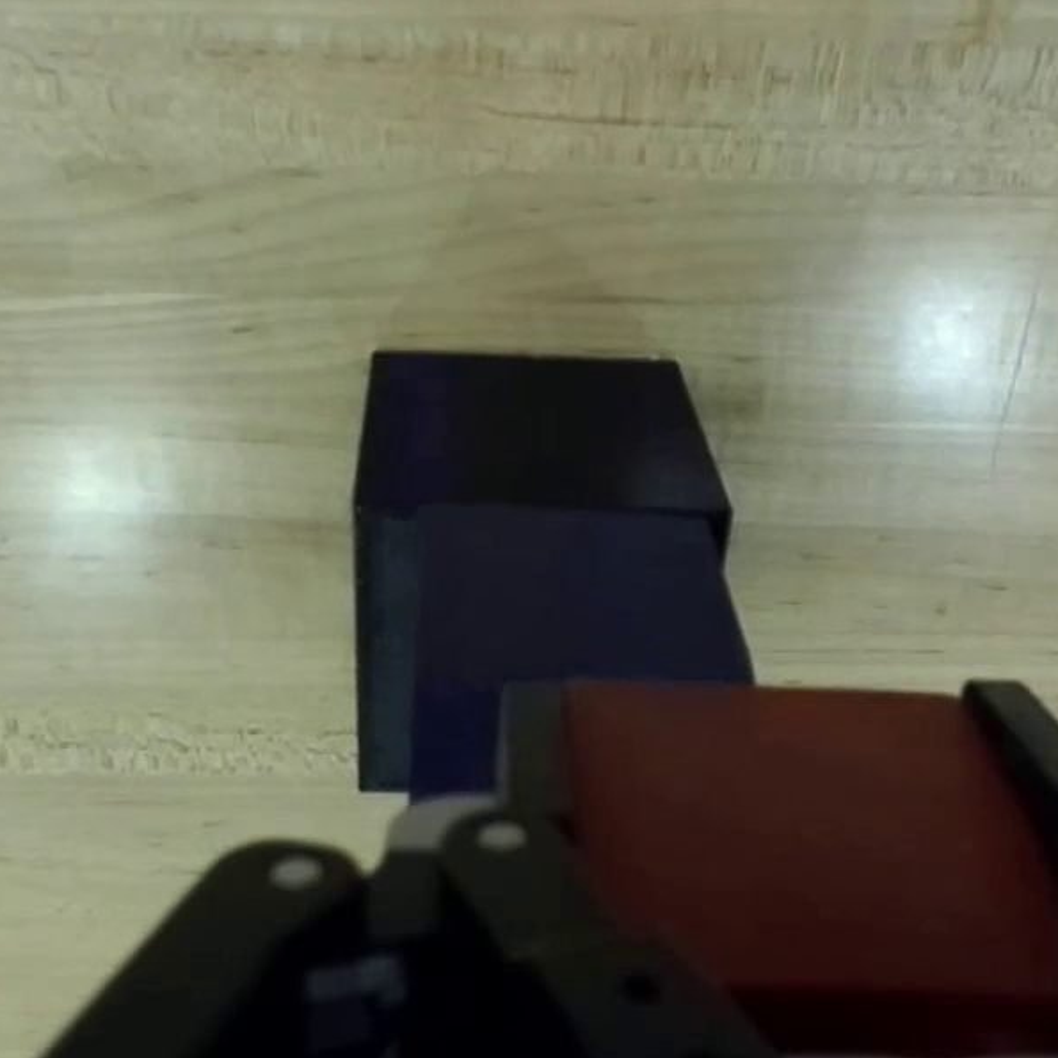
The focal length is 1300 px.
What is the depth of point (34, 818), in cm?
35.1
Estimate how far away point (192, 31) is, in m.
0.242
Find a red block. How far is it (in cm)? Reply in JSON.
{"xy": [795, 818], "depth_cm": 13.8}
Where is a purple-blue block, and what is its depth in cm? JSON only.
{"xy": [504, 431], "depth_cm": 24.8}
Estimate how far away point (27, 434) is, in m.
0.287
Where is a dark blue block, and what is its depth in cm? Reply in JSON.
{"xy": [568, 596], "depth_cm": 20.1}
